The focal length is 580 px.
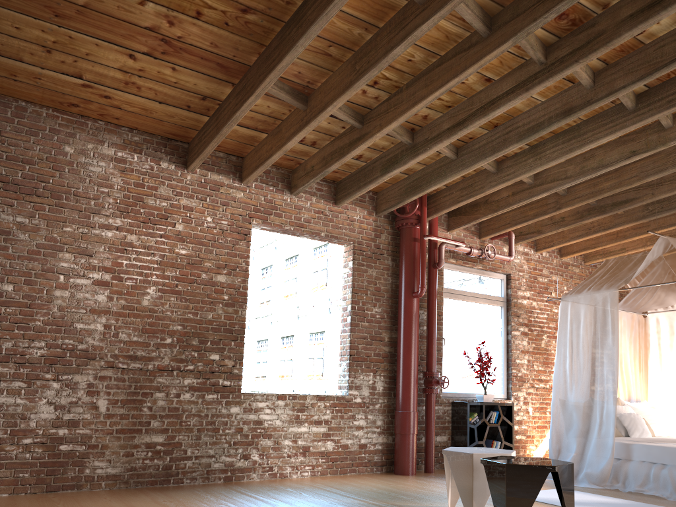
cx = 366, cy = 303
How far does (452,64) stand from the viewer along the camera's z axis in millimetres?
4379

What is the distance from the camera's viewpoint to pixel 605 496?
5.51 meters

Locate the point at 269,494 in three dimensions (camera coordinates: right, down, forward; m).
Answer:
(-0.86, 1.69, 5.15)

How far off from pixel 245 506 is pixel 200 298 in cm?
219

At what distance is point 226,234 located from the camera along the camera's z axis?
19.9 feet

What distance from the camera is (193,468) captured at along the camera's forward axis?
18.4ft

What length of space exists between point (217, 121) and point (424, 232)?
9.17 ft

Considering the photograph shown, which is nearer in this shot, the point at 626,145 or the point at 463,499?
the point at 463,499

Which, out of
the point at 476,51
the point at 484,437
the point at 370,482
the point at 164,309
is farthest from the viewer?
the point at 484,437

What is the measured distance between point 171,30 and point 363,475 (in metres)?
4.76

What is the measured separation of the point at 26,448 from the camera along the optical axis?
486 centimetres

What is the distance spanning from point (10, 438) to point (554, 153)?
18.1ft

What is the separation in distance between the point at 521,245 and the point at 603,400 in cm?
302

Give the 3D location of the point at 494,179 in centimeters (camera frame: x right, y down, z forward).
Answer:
(139, -136, 637)

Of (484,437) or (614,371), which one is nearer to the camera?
(614,371)

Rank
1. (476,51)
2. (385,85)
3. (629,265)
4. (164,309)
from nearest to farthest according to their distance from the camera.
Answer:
(476,51) → (385,85) → (164,309) → (629,265)

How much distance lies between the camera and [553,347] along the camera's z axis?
8.78 m

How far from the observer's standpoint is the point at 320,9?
3.67 m

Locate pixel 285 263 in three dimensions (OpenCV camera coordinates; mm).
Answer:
(-4685, -2340, 33404)

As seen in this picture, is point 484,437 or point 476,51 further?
point 484,437

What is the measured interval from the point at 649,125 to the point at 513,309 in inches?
134

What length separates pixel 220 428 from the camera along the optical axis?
5.81 meters

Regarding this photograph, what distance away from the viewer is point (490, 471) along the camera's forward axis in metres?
3.90
